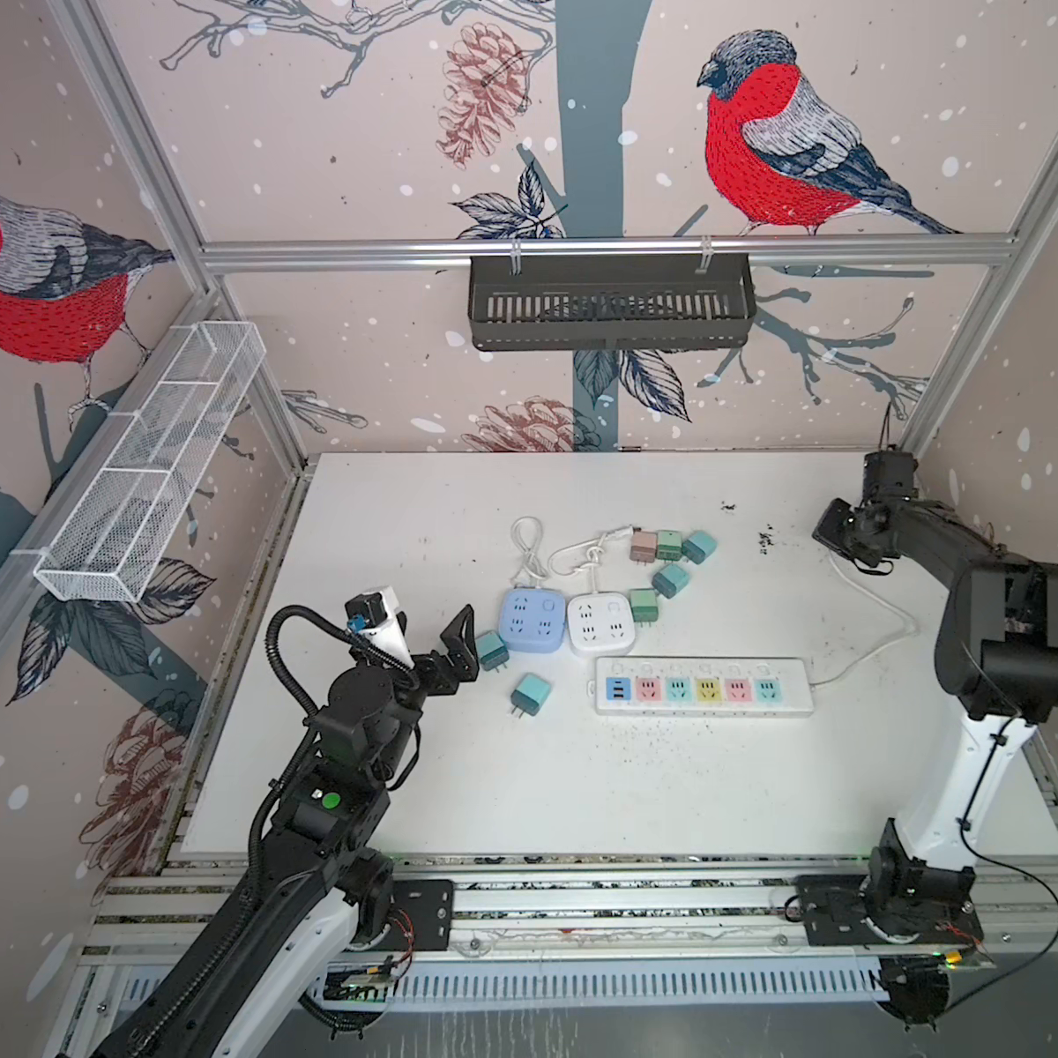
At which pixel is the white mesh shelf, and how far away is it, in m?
(152, 459), 0.804 m
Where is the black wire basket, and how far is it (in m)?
(514, 303), 0.954 m
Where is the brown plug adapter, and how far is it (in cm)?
(644, 544), 107.3 cm
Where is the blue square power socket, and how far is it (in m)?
(532, 620), 0.970 m
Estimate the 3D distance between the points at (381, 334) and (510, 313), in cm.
27.0
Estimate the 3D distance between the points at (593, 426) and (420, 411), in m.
0.33
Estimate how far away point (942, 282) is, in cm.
99.7
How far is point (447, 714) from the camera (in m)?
0.88
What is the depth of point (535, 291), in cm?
96.2
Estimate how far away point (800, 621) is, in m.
1.00
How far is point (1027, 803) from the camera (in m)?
0.84
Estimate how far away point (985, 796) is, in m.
0.60
